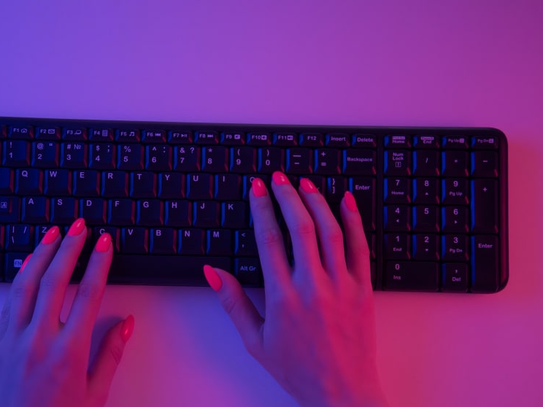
(1) The surface at (325, 157) — depth (centimetres)? Reply in plain English.
Solution: Somewhere near 34.5 cm.
(2) The surface at (440, 355) is how far from the camera (centimetres)? Reply in plain English.
Solution: That's 35.2 cm.
(3) depth of the spacebar
Answer in centimetres. Reply in plain English.
Solution: About 33.8 cm.
(4) Give me the depth of the black keyboard at (207, 195). Answer in centimetres. Reply in plain English.
Solution: About 34.2 cm from the camera.
